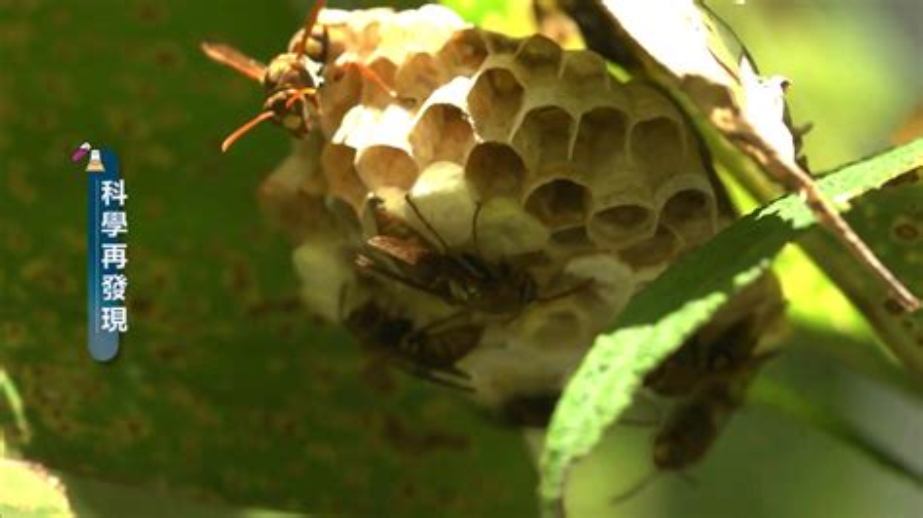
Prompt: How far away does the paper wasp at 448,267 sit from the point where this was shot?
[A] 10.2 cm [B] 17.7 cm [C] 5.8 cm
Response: B

